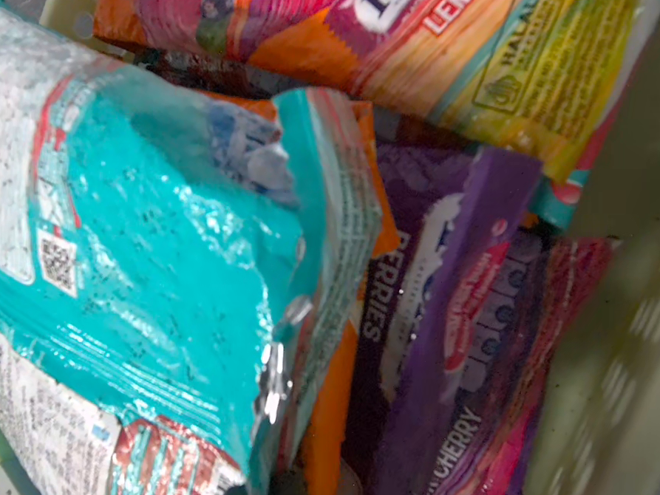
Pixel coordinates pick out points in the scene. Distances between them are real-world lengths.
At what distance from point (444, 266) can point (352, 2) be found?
6.2 centimetres

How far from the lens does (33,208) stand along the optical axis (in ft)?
0.359

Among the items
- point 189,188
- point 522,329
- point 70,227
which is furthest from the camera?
point 522,329

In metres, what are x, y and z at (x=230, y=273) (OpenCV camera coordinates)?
(-0.016, 0.004, 0.079)

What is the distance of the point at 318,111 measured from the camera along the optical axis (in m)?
0.092

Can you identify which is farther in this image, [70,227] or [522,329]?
[522,329]

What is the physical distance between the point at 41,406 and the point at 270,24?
0.110 m

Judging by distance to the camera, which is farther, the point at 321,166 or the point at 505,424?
the point at 505,424

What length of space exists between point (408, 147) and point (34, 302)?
0.318 ft

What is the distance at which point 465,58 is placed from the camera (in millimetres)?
110

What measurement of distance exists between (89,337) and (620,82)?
12.4 cm

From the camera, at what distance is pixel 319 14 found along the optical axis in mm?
121

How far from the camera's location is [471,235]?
0.343 ft

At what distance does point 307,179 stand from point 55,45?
0.262 feet

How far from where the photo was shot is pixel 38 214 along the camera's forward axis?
108mm

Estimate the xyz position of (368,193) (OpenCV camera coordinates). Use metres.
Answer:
(0.006, -0.009, 0.090)

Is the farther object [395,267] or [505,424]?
[505,424]

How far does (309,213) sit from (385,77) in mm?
50

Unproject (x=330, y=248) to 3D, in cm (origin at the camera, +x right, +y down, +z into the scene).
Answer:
(0.0, 0.0, 8.1)

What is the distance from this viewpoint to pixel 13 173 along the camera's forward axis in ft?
0.369

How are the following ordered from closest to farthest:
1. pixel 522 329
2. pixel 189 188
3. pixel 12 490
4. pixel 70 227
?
1. pixel 189 188
2. pixel 70 227
3. pixel 522 329
4. pixel 12 490

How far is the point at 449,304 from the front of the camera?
0.106 metres

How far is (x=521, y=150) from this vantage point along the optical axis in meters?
0.109
